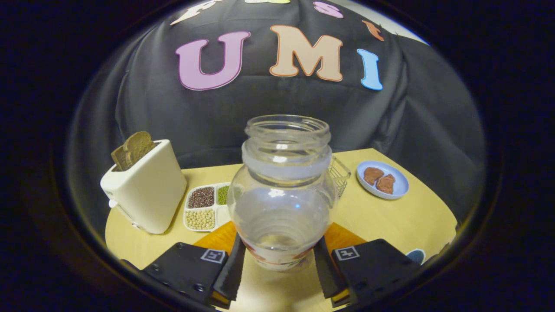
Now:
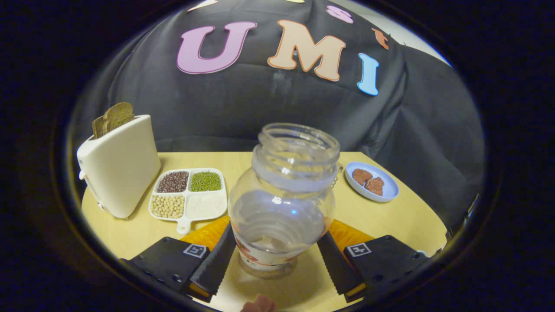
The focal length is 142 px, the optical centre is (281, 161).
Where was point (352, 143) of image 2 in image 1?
[363, 140]
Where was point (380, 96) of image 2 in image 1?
[385, 90]
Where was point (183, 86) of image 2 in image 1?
[192, 103]
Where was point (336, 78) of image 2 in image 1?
[339, 78]
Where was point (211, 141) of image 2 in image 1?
[229, 152]
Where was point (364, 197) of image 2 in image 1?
[374, 196]
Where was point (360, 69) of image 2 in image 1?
[361, 66]
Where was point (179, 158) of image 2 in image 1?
[202, 174]
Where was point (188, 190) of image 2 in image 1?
[216, 203]
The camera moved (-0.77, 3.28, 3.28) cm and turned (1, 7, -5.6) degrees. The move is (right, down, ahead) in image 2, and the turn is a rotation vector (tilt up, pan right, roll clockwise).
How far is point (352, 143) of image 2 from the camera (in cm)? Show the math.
Match in image 1: (363, 140)
Lens distortion: too large to triangulate
Estimated depth ≈ 69.9 cm
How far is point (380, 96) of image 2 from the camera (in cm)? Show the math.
Match in image 1: (385, 90)
Lens distortion: too large to triangulate
Estimated depth ≈ 57.3 cm
